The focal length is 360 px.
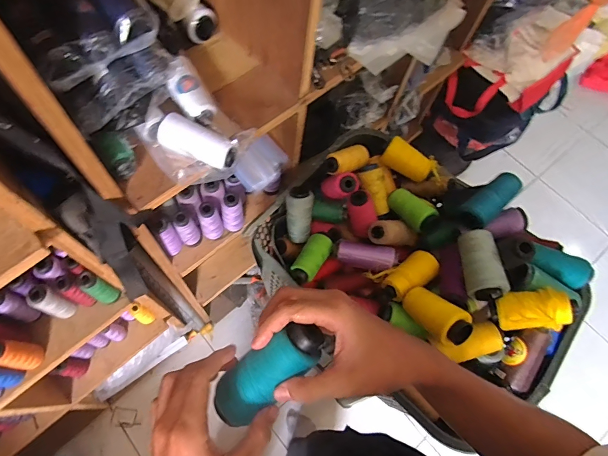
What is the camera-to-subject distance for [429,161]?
74.2cm

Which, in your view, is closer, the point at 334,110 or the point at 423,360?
the point at 423,360

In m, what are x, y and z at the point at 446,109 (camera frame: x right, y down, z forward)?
(0.460, -0.384, 1.281)

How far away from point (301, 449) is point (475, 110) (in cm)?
119.1

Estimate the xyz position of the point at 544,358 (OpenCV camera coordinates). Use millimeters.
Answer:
(385, 214, 613)

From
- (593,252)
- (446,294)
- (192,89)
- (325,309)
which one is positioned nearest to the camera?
(325,309)

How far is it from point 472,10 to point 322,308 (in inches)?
40.12

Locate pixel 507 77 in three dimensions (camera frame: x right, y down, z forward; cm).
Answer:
(58.3, -43.2, 115.2)

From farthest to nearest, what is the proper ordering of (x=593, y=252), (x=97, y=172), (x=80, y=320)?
(x=593, y=252) > (x=80, y=320) > (x=97, y=172)

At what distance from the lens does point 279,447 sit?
1.18 metres

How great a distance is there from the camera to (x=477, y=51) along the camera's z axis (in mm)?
1137

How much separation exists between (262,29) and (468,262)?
490 millimetres

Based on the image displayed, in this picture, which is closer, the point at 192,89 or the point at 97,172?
the point at 97,172

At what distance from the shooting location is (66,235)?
1.596ft

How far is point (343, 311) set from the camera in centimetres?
28.1

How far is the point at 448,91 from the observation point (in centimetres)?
120.5

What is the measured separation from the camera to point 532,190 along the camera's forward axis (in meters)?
1.77

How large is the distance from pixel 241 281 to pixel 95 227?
0.82 metres

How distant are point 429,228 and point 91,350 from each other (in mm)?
899

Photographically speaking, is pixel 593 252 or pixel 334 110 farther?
pixel 593 252

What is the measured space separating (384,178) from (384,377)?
1.855ft

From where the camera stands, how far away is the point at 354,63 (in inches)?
26.19

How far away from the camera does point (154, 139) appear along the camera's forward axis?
52.5 cm
